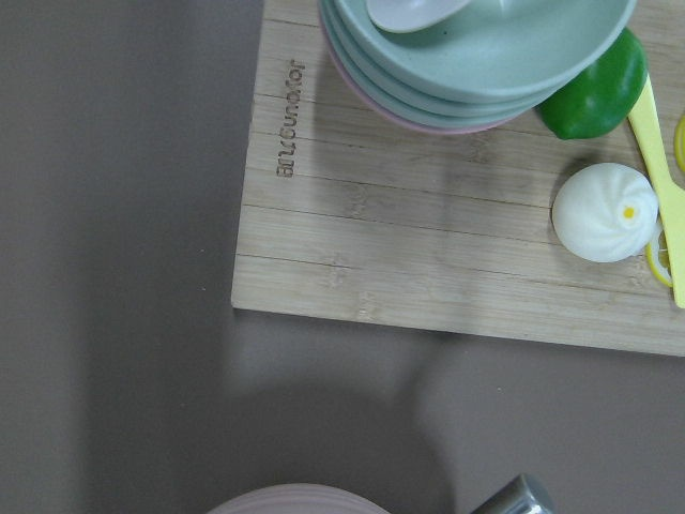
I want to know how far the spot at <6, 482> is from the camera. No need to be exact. That's 12 in.
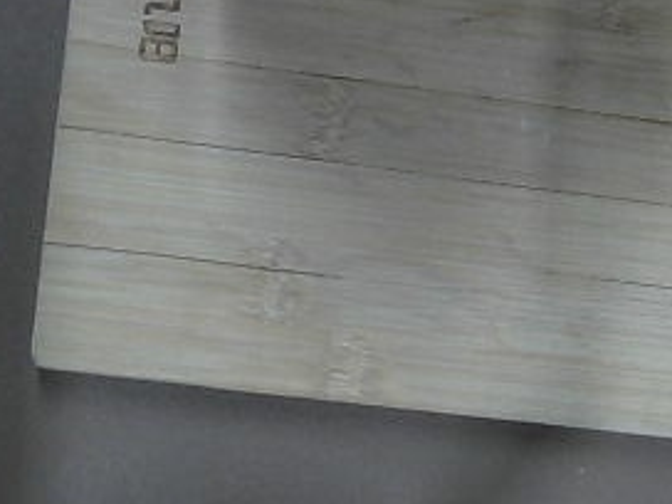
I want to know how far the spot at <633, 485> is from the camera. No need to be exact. That's 13 in.
